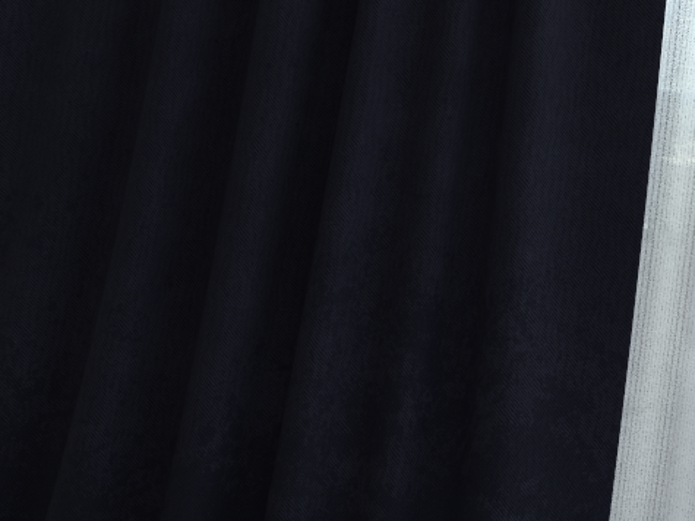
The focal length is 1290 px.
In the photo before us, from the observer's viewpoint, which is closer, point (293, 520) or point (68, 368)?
point (293, 520)

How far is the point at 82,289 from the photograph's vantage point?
2.39 m

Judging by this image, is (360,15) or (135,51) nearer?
(360,15)

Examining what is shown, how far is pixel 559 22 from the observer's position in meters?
2.14

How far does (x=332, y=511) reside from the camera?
225 centimetres

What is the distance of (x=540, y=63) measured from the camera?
2.12 m

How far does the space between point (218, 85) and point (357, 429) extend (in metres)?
0.66

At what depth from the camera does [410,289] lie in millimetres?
2183

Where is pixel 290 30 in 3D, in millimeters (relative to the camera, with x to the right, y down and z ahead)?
(-99, -399, 2220)

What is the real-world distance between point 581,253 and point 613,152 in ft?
0.58

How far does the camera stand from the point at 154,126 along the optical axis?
89.4 inches

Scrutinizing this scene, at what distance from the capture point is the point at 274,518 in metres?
2.20

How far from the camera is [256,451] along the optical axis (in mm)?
2315

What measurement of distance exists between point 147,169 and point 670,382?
3.19ft

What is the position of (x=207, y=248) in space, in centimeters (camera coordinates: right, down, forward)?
(-25, -2, 234)

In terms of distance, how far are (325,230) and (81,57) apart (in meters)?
0.56

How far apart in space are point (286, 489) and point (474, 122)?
0.70m

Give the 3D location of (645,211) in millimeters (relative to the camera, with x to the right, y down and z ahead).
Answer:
(502, -82, 2158)

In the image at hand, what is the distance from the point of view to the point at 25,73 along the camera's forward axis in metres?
2.40

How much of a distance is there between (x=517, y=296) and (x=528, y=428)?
215mm

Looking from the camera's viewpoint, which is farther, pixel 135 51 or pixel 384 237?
pixel 135 51
